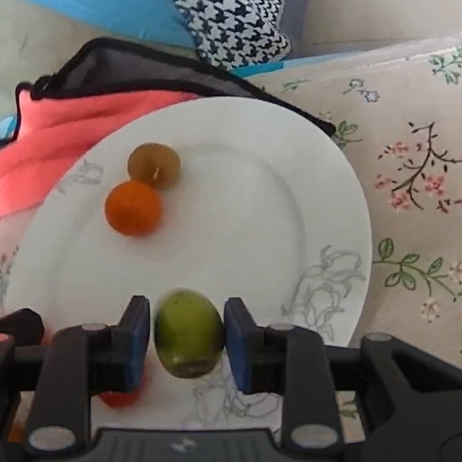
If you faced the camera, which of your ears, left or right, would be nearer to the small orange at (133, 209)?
Right
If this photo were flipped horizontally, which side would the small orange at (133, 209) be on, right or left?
Right
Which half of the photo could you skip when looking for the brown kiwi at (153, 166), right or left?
Right
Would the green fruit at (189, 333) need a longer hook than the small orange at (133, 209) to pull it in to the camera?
No
